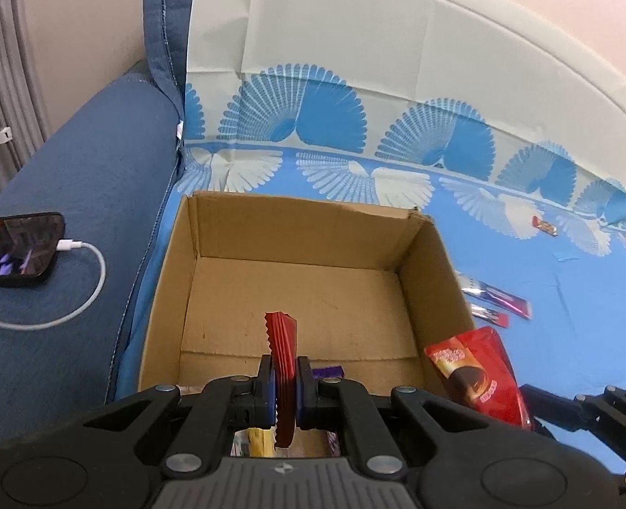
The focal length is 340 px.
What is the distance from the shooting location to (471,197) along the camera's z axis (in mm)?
658

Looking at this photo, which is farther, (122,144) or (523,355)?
(523,355)

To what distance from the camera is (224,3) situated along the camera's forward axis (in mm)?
440

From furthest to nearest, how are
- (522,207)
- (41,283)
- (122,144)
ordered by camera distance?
(522,207) → (122,144) → (41,283)

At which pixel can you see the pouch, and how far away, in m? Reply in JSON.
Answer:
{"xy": [479, 378], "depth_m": 0.181}

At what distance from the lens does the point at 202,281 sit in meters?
0.390

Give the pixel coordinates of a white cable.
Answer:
(102, 272)

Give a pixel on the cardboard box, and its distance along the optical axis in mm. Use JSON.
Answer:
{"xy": [296, 245], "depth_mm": 416}

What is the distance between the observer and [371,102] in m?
0.579

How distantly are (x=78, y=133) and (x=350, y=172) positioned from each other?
47.5cm

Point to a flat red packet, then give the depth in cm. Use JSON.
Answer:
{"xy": [283, 378], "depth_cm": 11.7}

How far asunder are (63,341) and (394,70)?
2.055 ft

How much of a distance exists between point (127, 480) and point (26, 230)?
29.3 centimetres

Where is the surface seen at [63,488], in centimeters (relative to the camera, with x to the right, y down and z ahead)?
(-4.4, 4.1, 3.7)

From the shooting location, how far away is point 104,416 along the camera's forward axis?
0.218 ft

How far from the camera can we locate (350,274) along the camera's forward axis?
0.443 meters

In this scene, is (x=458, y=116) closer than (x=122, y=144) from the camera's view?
No

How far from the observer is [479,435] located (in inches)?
2.51

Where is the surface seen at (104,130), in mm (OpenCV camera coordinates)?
(-280, -176, 382)

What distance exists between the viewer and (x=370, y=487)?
5.0cm

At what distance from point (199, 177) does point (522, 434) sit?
60.1 centimetres
